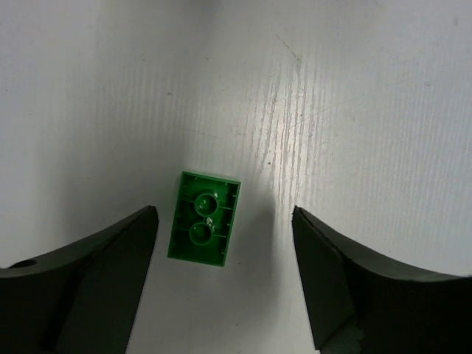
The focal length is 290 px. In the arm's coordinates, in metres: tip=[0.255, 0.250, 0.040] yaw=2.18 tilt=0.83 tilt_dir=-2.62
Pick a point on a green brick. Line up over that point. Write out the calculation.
Green brick: pixel (204, 217)
Spot straight below the gripper: (223, 210)
Offset right in the picture ≈ -0.010 m
Offset up in the picture ≈ -0.004 m
Picture right, in the arm's axes = (cos(yaw), sin(yaw)) = (cos(2.18), sin(2.18)) = (-0.572, 0.820)
Picture up, in the arm's axes = (-sin(yaw), cos(yaw)) = (-0.820, -0.572)
Move = offset right × picture right + offset up × picture up = -0.010 × (-0.572, 0.820) + (-0.004) × (-0.820, -0.572) = (0.009, -0.006) m
Target = tip + move = (0.255, 0.250) + (0.009, -0.006) = (0.264, 0.244) m
Length of the move = √(0.009² + (-0.006)²) = 0.011 m
Lined up already (within 0.02 m)? 0.011 < 0.02, so yes
